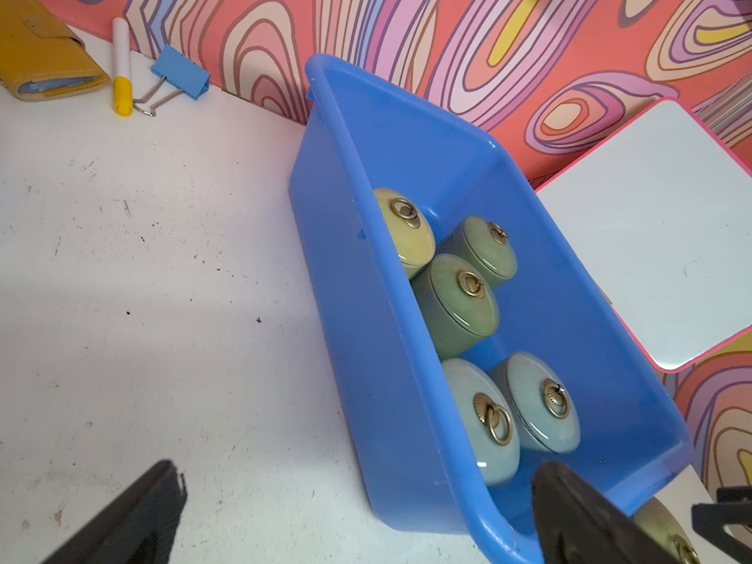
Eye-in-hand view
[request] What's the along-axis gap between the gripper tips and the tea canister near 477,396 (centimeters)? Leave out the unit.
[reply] 12.4
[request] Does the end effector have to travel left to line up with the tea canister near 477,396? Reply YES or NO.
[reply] NO
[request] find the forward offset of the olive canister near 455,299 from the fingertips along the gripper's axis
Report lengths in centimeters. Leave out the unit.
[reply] 20.3
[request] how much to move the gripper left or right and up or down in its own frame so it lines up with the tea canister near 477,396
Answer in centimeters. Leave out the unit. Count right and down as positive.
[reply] 8.1, 9.4
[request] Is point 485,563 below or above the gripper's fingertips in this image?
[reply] below
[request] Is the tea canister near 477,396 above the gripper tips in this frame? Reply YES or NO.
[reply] YES
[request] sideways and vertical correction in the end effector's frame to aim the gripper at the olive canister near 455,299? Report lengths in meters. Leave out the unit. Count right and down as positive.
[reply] 0.083, 0.070
